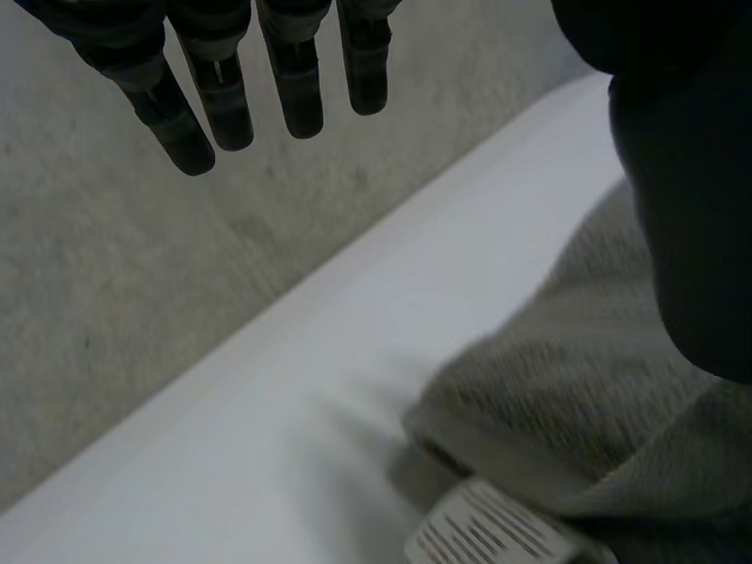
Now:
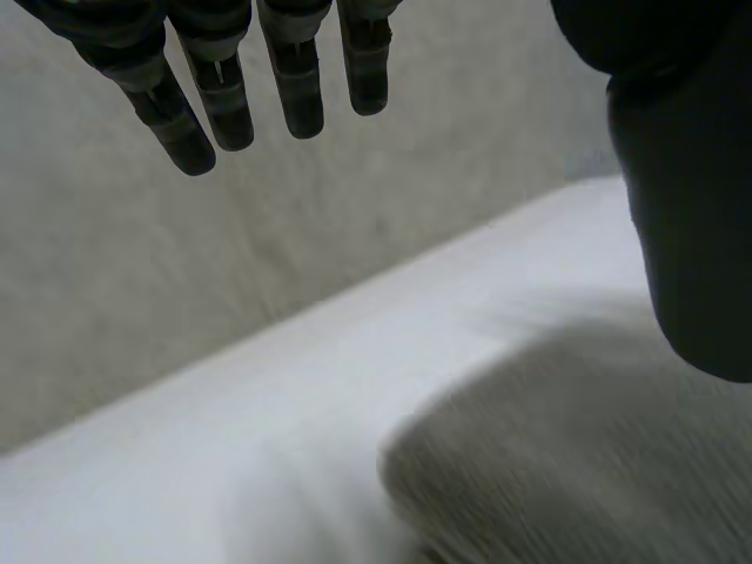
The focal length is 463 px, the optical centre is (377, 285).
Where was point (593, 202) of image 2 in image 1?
[575, 106]
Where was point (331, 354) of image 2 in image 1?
[338, 311]
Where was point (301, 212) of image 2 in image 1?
[273, 180]
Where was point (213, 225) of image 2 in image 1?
[183, 211]
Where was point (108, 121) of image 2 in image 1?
[41, 120]
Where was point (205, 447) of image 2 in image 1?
[223, 433]
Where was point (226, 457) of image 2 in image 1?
[247, 436]
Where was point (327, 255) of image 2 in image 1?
[311, 221]
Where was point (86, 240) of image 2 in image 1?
[50, 254]
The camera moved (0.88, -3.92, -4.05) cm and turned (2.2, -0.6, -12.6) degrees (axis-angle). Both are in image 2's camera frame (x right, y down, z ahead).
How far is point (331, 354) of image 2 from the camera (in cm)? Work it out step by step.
Same point in image 1: (338, 311)
Lens distortion: small
Without the rotation = (338, 311) rotated by (-2.2, 0.6, 12.6) degrees = (336, 320)
Shift in y = 320 − 354 = -34 px
Pixels from centre = 320 − 285 = 35 px
Depth = (focal length × move down − pixels from centre × move ahead) / shift = (463 × (-3.92) − 35 × (-4.05)) / (-34) = (-1814.96 − (-141.75)) / (-34) = -1673.21 / (-34) = 49.2 cm
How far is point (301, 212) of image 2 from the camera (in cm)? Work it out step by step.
Same point in image 1: (273, 180)
Lens distortion: small
Without the rotation = (273, 180) rotated by (-2.2, 0.6, 12.6) degrees = (302, 179)
Shift in y = 179 − 212 = -33 px
Pixels from centre = 179 − 285 = -106 px
Depth = (focal length × move down − pixels from centre × move ahead) / shift = (463 × (-3.92) − (-106) × (-4.05)) / (-33) = (-1814.96 − 429.3) / (-33) = -2244.26 / (-33) = 68.0 cm
